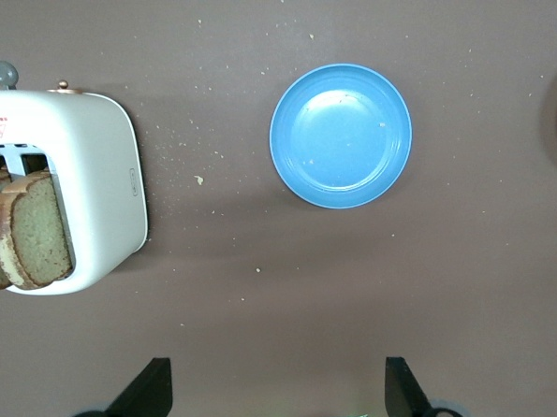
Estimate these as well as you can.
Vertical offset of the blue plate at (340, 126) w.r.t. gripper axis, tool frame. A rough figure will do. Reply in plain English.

Shift 18cm up to line up.

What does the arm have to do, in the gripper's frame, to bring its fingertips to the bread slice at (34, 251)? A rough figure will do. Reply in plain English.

It needs 25cm to the left, 2cm up and 18cm forward.

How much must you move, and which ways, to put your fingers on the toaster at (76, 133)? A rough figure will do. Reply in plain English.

I'd say 22cm to the left, 14cm up and 22cm forward.

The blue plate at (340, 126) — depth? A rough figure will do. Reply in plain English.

52cm.

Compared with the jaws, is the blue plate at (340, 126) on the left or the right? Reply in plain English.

right

